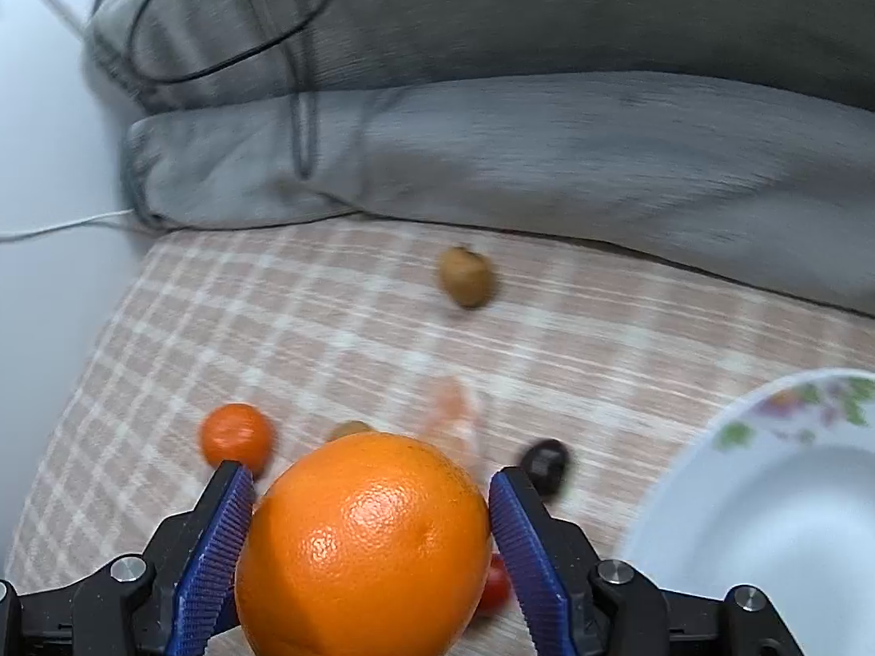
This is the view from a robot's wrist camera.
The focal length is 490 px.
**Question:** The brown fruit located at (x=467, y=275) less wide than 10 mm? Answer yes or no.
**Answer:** No

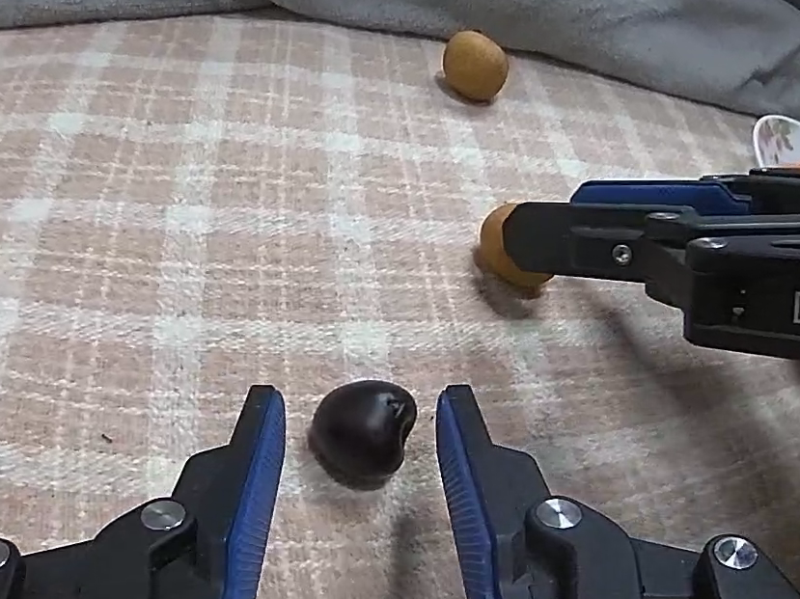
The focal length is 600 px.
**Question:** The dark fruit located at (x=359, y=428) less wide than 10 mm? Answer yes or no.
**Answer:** No

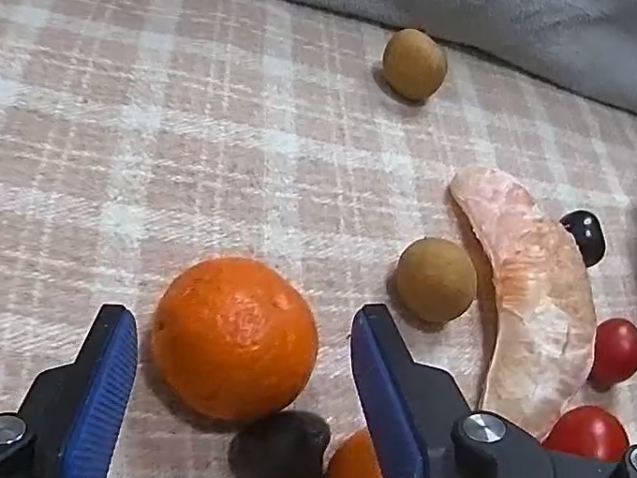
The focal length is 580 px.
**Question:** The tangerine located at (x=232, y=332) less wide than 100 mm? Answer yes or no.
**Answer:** Yes

